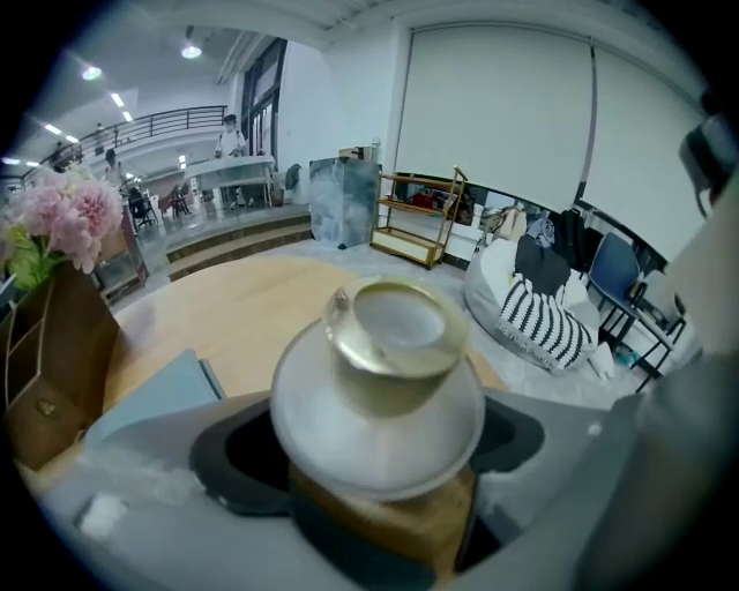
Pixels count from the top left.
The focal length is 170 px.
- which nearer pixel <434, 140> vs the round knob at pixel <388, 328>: the round knob at pixel <388, 328>
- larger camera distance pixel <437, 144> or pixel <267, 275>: pixel <437, 144>
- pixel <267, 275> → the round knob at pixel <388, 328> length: 0.21 meters
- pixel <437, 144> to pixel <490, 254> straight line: 1.14 meters
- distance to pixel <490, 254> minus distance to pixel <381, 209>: -0.73 meters
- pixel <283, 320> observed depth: 0.16 meters
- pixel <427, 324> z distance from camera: 0.07 meters
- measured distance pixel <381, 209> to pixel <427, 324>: 1.84 meters
